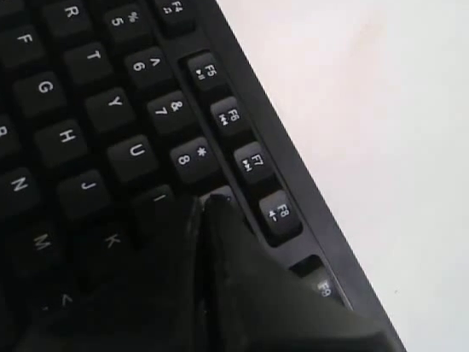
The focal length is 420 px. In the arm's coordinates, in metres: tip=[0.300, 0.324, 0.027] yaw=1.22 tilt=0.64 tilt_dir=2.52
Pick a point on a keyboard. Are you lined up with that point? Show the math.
Keyboard: at (89, 99)
Going straight down, the gripper lands at: (186, 247)
Offset right in the picture ~ -0.035 m
Offset up in the picture ~ 0.049 m
Picture right, in the arm's axes = (cos(yaw), sin(yaw)) = (cos(1.22), sin(1.22)) = (0.344, 0.939)
Picture up, in the arm's axes = (-sin(yaw), cos(yaw)) = (-0.939, 0.344)
Move = offset right * picture right + offset up * picture up = -0.035 * (0.344, 0.939) + 0.049 * (-0.939, 0.344) = (-0.058, -0.016) m
Target = tip + move = (0.300, 0.324) + (-0.058, -0.016) = (0.242, 0.308) m
Length of the move = sqrt((-0.058)**2 + (-0.016)**2) = 0.060 m
Lined up (within 0.02 m)? 0.060 >= 0.02, so no
